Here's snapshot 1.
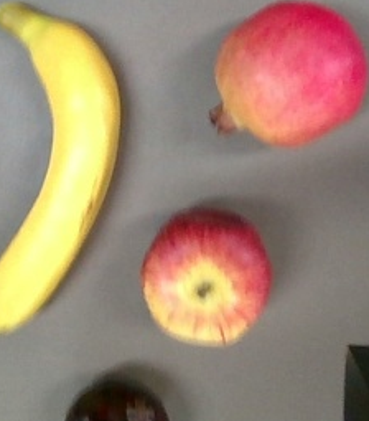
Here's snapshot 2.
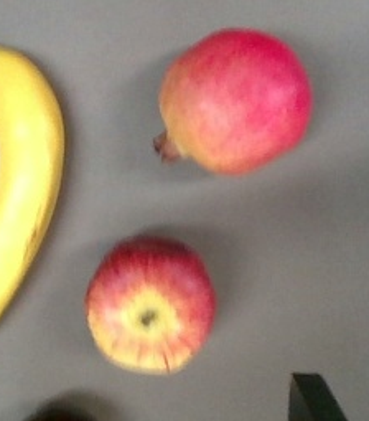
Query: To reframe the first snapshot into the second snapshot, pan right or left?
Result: Right
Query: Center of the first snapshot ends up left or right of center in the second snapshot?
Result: Left
